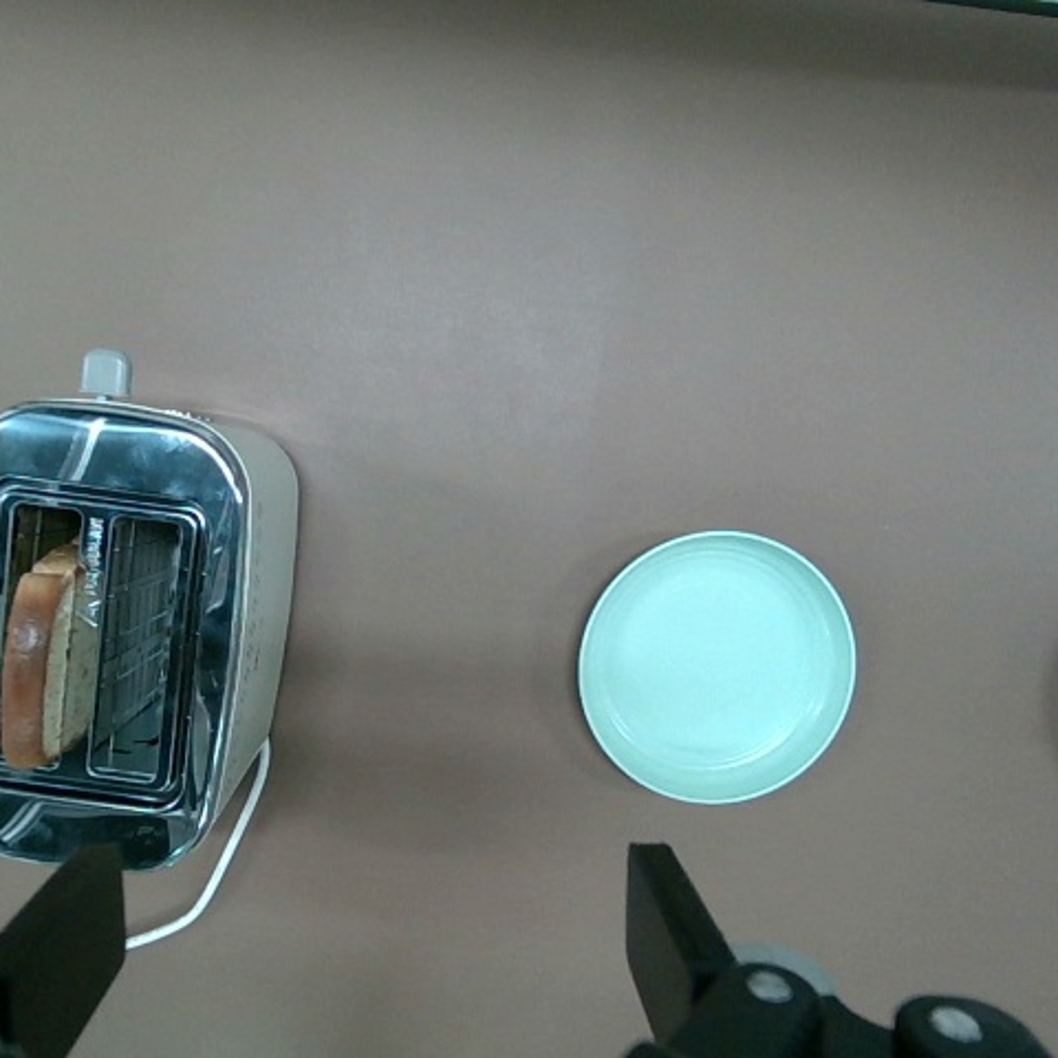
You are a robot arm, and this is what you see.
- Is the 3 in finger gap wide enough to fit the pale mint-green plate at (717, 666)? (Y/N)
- N.
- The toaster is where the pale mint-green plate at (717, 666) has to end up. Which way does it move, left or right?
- Left.
